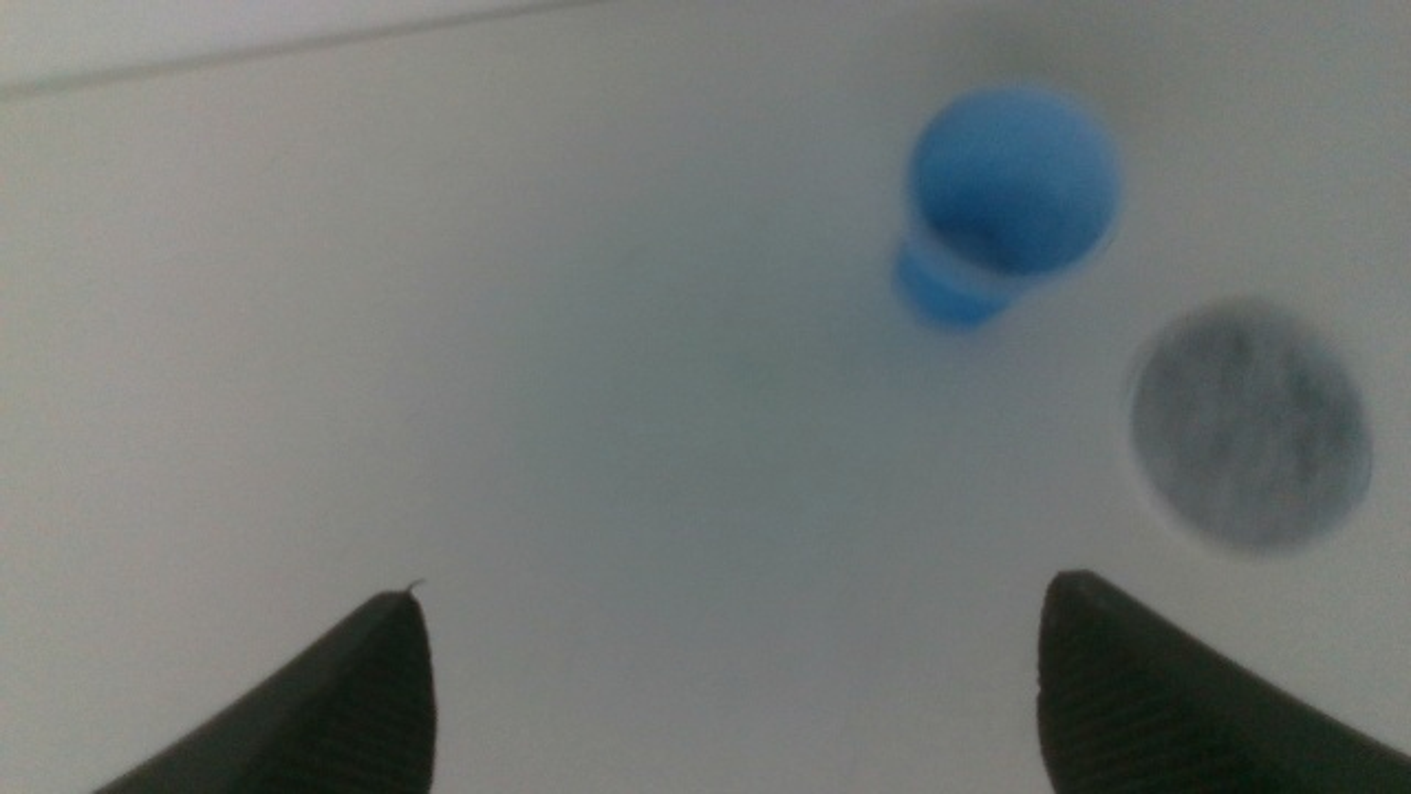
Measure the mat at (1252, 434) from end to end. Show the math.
Physical size ≈ 9.1 cm
Opposite edges: (1192, 314), (1305, 540)
Size in pixels = √((1305 - 1192)² + (540 - 314)²) = 253 px
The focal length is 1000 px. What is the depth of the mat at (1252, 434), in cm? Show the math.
Depth = focal length · physical size / size in pixels = 1000 · 9.1 / 253 = 36.0 cm
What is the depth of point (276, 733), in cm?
8.3
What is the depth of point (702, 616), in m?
0.363
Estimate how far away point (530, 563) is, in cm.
37.1
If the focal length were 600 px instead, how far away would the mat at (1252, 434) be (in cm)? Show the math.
Depth = focal length · physical size / size in pixels = 600 · 9.1 / 253 = 21.6 cm
